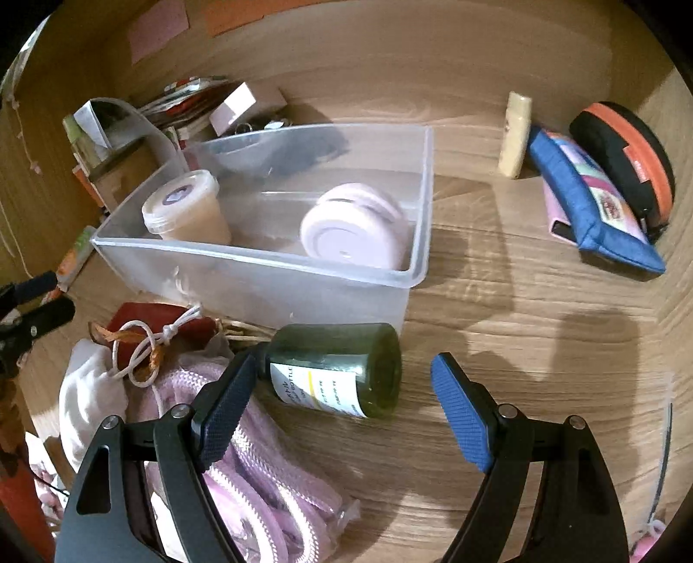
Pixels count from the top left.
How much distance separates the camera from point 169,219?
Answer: Around 0.157 m.
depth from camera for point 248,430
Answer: Around 0.098 m.
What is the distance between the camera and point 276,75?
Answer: Around 0.257 m.
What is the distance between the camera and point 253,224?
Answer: Around 0.244 m.
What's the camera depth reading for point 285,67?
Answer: Around 0.247 m.
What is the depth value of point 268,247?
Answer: Around 0.219 m.
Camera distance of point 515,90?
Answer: Around 0.195 m.
